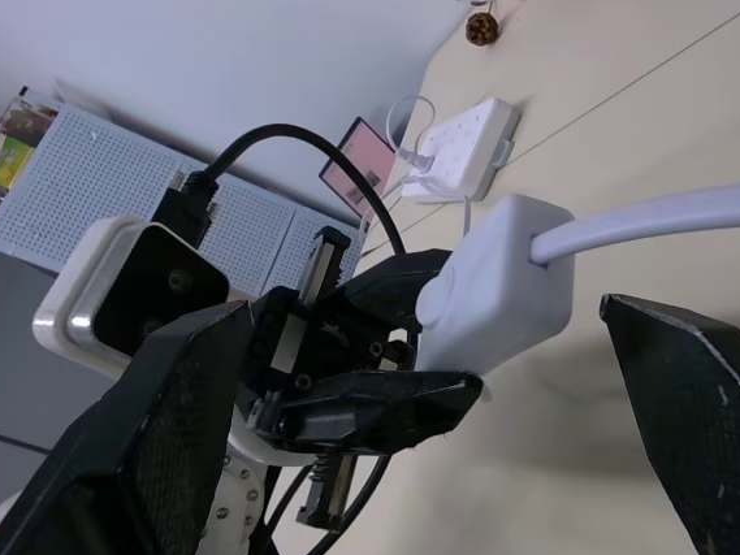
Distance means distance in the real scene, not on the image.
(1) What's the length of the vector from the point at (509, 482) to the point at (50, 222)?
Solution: They're about 120.9 centimeters apart.
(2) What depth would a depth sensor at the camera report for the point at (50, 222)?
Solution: Roughly 114.2 centimeters.
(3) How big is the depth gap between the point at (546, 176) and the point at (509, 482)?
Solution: Roughly 9.8 centimeters.
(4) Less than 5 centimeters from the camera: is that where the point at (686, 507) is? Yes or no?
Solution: No.
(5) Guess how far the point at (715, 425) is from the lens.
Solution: About 6.9 centimeters.
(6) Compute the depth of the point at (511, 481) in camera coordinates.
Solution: Depth: 24.8 centimeters.
